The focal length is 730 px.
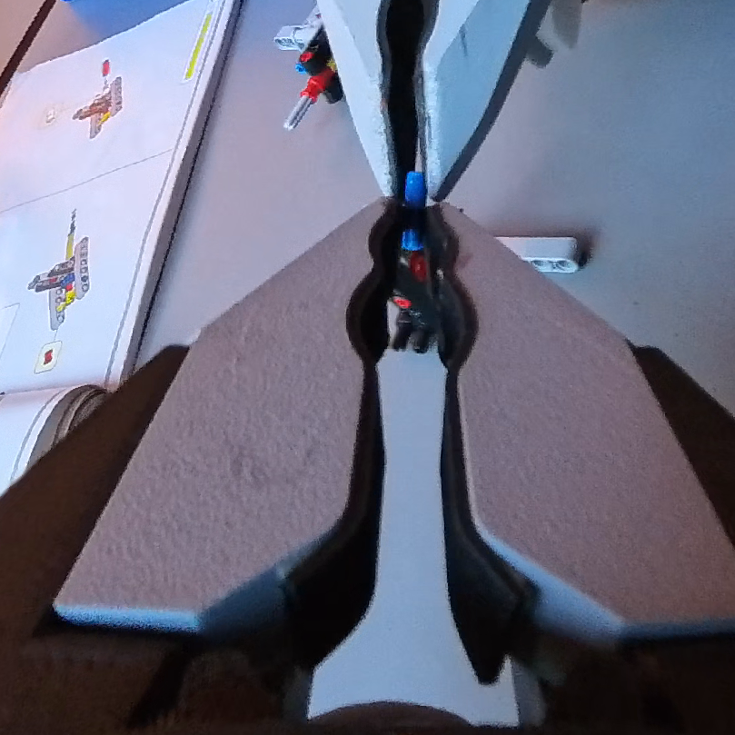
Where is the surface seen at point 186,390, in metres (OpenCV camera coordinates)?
(-0.021, 0.001, 0.091)

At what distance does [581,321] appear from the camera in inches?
3.87

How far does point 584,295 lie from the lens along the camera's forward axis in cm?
20.6

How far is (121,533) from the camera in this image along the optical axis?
7.6cm

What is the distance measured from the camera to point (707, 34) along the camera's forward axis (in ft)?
0.718

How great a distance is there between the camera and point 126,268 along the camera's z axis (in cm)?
32.7

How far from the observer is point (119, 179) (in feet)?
1.198

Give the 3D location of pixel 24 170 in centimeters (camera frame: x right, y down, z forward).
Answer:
(-19.8, -12.0, 42.9)

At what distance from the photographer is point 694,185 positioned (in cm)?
20.0

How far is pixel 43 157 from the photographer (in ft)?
1.392

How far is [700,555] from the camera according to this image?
0.231 ft
